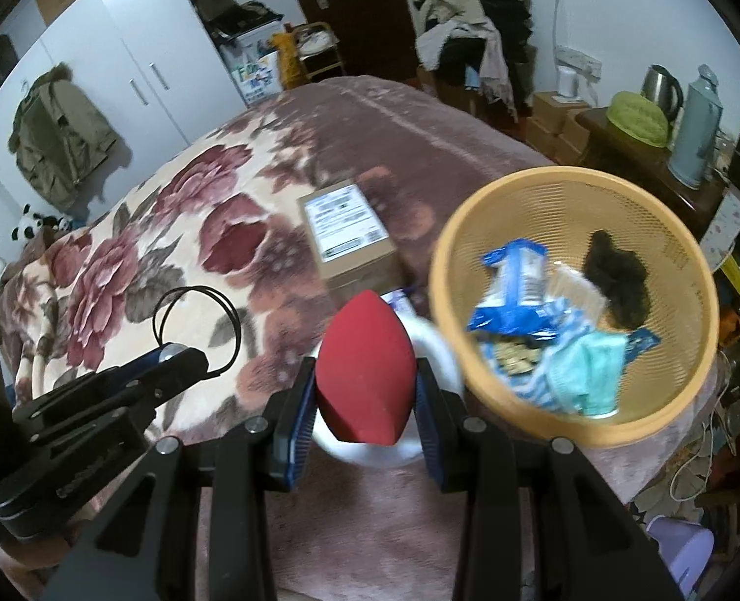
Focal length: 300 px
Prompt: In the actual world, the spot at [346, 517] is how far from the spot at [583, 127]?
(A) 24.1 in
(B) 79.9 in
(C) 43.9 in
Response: (C)

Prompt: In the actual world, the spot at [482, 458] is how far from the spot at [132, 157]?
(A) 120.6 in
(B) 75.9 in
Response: (B)

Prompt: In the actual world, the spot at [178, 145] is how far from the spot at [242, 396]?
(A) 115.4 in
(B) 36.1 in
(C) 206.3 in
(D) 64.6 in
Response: (D)

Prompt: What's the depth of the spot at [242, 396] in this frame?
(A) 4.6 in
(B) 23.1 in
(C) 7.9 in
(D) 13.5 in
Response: (D)

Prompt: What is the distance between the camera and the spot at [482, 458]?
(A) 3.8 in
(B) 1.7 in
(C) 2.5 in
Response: (C)

